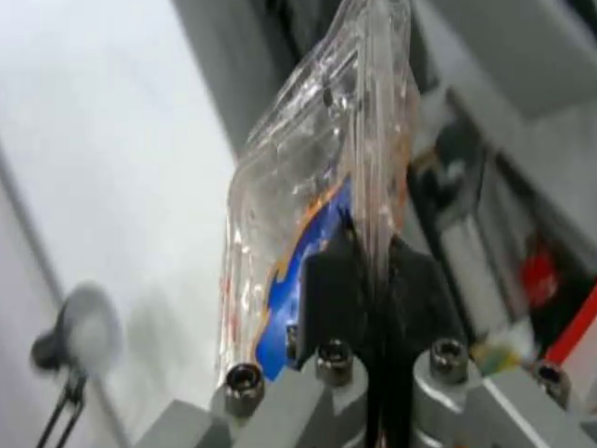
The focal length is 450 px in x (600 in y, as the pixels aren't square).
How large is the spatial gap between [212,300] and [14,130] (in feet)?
1.721

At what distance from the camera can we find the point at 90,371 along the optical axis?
773mm

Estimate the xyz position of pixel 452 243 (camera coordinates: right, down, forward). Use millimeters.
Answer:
(590, 55, 1695)

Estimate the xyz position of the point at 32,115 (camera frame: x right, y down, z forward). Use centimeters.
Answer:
(-53.8, -16.5, 94.4)

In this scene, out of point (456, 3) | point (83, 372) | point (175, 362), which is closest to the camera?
point (83, 372)

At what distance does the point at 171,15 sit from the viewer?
2.511 ft

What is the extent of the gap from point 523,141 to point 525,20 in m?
1.496

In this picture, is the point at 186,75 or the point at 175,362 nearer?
the point at 186,75

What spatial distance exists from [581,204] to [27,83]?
285.3 cm

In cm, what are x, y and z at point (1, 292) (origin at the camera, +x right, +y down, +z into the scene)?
(-67.3, 11.7, 104.7)

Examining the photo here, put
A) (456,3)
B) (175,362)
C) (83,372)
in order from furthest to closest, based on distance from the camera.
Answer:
(456,3) → (175,362) → (83,372)

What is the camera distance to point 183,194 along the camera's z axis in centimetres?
81.4

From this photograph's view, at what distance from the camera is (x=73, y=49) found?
865 millimetres

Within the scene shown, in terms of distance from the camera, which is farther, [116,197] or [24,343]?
[24,343]

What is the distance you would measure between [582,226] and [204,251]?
2.666 metres

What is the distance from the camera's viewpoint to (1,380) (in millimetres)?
1110

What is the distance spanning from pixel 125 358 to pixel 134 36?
0.496 metres

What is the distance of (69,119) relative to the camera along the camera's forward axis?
90.3cm

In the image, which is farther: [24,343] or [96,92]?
[24,343]

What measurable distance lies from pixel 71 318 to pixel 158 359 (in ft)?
0.743

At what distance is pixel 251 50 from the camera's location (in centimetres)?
92.5

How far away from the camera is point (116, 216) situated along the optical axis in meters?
0.896

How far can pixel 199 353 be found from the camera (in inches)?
34.38
